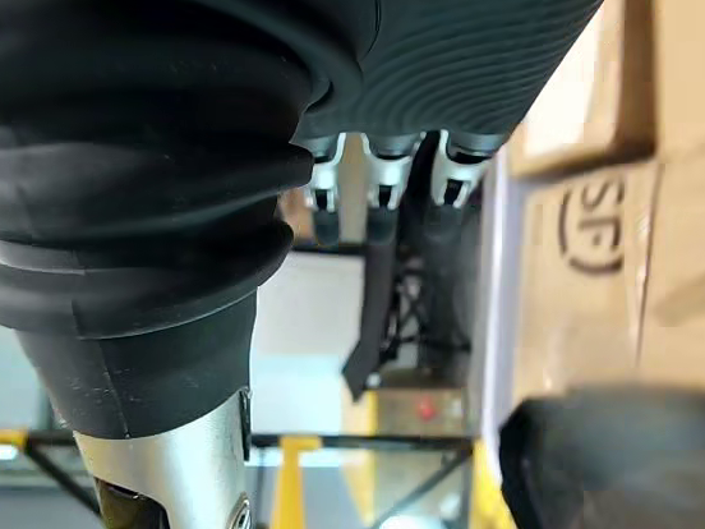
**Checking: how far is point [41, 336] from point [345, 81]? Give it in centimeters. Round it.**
They're about 6 cm apart.

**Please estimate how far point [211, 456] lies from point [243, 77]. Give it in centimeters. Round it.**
Somewhere around 6 cm.

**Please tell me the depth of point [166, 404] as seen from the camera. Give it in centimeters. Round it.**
I'd say 6 cm.

